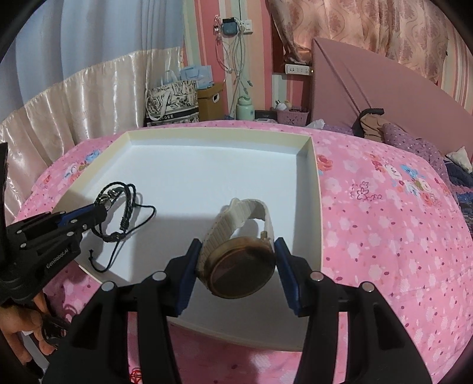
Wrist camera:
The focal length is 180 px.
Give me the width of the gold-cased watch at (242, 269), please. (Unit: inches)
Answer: Approx. 1.7 in.
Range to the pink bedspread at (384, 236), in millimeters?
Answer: Approx. 140 mm.
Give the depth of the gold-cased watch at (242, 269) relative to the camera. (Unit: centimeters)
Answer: Approx. 9.4 cm.
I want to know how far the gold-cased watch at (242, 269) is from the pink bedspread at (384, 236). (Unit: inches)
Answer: Approx. 6.3 in.
